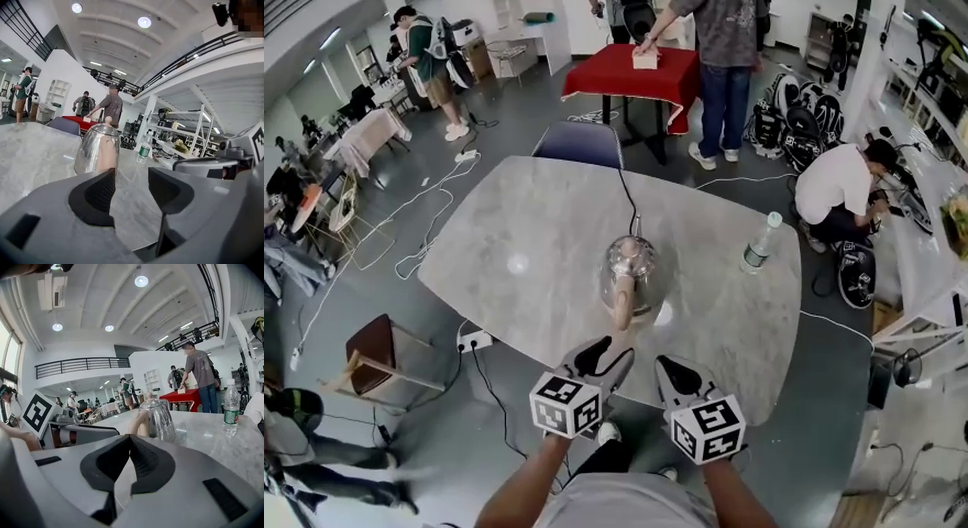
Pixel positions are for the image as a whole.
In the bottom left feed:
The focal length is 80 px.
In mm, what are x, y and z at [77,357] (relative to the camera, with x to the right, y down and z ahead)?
(-3067, -2167, 3550)

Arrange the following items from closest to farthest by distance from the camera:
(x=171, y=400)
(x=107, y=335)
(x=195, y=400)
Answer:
1. (x=195, y=400)
2. (x=171, y=400)
3. (x=107, y=335)

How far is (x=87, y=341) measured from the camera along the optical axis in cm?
381.4

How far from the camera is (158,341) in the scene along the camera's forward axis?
6.795 metres

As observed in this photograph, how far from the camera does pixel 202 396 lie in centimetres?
116.5

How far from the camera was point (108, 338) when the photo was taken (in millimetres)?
4526

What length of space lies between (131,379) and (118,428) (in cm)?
567.3

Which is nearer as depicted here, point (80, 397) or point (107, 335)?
point (107, 335)

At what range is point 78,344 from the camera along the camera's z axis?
11.643 feet

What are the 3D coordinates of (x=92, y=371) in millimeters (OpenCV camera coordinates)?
(-2201, -1376, 3960)

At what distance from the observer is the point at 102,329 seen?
423.9cm

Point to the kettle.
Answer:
(158, 417)

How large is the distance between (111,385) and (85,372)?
2.640 m

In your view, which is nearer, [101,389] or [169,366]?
[169,366]

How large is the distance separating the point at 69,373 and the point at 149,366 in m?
4.296

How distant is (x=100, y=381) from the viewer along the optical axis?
504.9cm

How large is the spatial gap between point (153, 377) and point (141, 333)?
14.815 feet

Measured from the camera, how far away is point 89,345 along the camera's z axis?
390.8 cm
